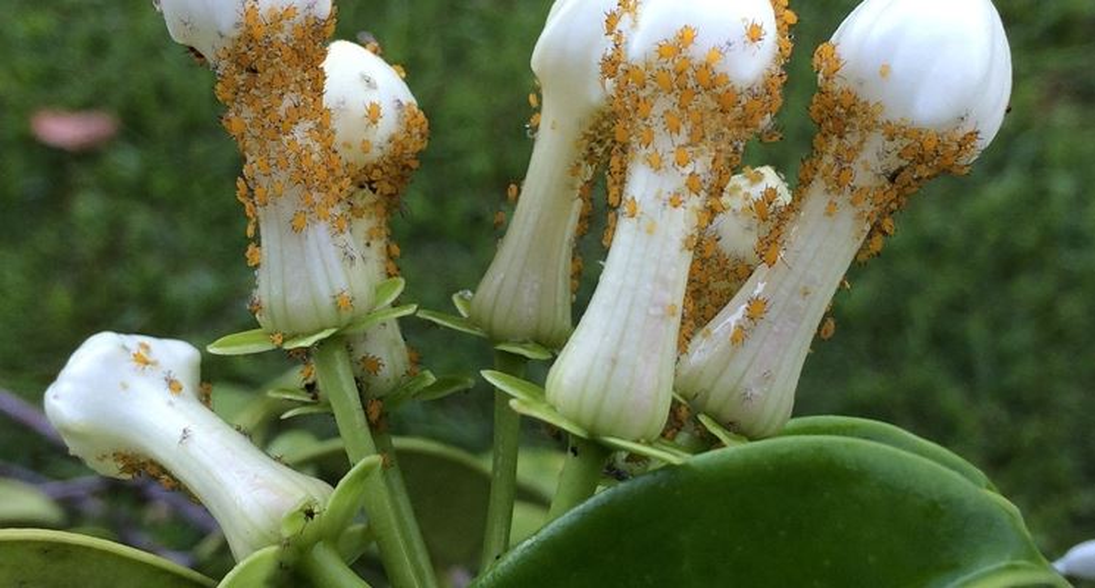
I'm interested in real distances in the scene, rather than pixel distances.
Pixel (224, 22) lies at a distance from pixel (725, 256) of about 5.6cm.
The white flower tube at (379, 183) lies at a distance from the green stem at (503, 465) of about 3.3cm.
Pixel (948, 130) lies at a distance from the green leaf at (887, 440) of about 4.3cm.
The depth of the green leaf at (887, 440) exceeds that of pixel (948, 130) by 3.0cm.
